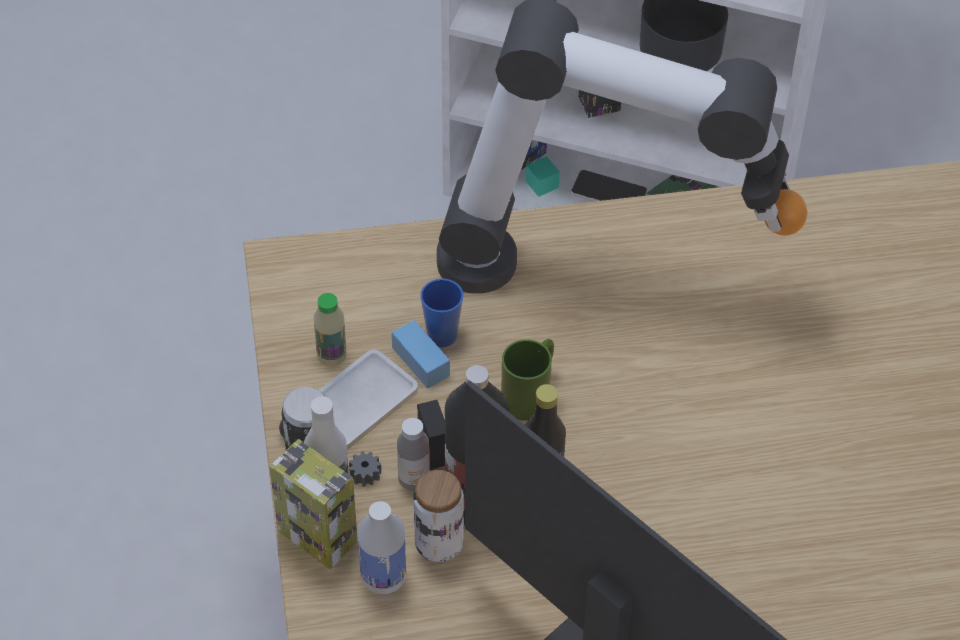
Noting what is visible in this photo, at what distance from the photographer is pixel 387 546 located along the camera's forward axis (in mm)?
2863

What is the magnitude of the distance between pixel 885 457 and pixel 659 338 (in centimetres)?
39.1

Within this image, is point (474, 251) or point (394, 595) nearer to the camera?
point (394, 595)

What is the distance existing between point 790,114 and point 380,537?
1589 mm

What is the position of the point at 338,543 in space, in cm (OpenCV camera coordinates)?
(-20.0, 31.5, 295.3)

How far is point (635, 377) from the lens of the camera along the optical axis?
10.471 feet

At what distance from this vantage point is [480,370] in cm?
281.0

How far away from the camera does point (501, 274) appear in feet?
10.73

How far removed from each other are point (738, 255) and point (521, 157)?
46.1cm

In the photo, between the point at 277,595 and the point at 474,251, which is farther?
the point at 277,595

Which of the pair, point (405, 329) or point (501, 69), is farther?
point (405, 329)

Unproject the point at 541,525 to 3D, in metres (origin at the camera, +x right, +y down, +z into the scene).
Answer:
(0.080, 0.266, 2.715)

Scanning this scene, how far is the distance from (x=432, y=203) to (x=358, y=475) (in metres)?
1.61

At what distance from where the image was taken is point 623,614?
264.4 centimetres

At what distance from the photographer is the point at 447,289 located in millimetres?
3190

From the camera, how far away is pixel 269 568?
13.180ft

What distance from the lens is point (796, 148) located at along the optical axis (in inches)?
173.73

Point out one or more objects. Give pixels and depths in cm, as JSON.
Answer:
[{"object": "jar", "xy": [438, 515], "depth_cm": 288.9}, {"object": "gear", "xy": [365, 468], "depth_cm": 305.7}]
